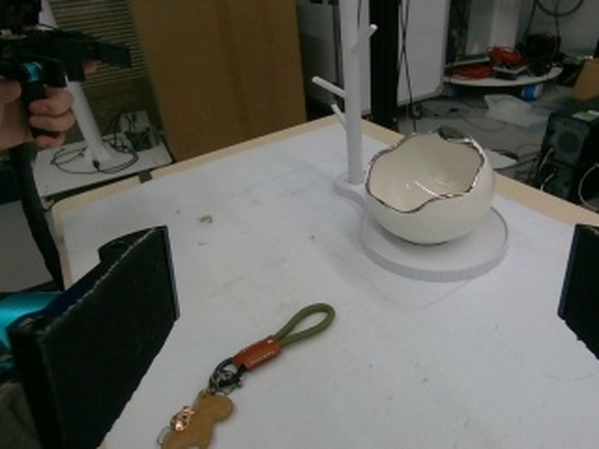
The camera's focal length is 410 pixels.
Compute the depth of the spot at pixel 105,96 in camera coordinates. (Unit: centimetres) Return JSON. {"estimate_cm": 219.6}
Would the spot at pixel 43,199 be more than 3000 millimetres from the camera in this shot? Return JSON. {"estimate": false}
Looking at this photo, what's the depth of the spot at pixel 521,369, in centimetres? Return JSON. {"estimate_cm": 31.0}
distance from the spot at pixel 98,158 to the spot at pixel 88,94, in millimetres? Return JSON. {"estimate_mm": 338}
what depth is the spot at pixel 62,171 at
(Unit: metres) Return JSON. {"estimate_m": 2.136}
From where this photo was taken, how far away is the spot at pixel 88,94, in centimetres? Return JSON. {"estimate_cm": 216.0}
